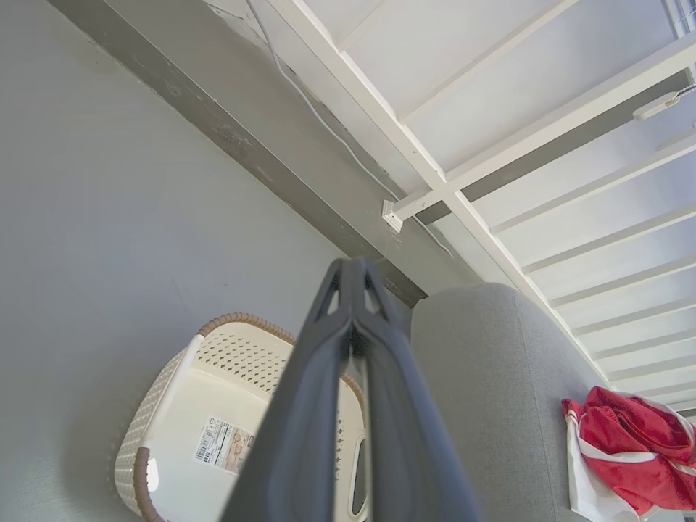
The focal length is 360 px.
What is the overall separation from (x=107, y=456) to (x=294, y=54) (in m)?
0.926

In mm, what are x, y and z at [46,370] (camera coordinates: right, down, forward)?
(-334, 122, 373)

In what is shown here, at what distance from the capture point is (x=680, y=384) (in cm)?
149.2

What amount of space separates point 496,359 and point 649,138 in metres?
0.764

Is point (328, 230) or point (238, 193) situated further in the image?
point (328, 230)

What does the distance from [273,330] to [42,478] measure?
0.276m

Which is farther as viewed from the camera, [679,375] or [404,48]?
[679,375]

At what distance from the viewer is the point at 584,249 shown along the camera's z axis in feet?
3.129

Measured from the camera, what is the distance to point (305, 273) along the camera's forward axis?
0.740 m

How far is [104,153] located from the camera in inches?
20.00

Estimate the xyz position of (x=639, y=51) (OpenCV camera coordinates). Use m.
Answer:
(0.658, -0.471, 0.761)

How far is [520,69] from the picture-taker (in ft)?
2.733

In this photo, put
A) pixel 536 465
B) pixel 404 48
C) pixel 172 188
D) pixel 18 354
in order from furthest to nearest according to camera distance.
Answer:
pixel 404 48 > pixel 172 188 > pixel 536 465 > pixel 18 354

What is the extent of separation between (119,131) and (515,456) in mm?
764

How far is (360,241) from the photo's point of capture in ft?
2.722

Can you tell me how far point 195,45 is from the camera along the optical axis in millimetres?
639

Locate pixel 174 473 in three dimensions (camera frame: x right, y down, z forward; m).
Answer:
(-0.213, 0.262, 0.427)

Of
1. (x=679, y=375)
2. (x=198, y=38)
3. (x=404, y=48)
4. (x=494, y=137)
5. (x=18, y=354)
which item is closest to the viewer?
(x=18, y=354)

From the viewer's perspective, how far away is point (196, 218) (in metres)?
0.590

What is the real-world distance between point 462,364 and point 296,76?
80.7cm

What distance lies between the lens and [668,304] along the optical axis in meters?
1.116

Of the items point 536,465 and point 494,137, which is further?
point 494,137

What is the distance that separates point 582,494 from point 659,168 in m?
0.762
